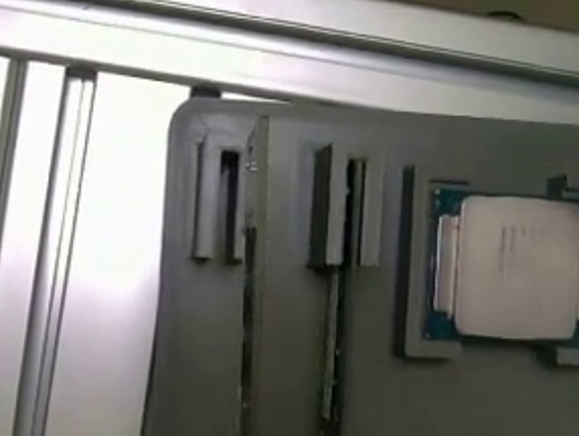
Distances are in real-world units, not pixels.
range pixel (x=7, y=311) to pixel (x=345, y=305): 4 inches.
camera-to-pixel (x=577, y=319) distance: 10 inches.
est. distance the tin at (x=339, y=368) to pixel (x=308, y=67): Can't see any tin.
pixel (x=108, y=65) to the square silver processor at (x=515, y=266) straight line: 5 inches.
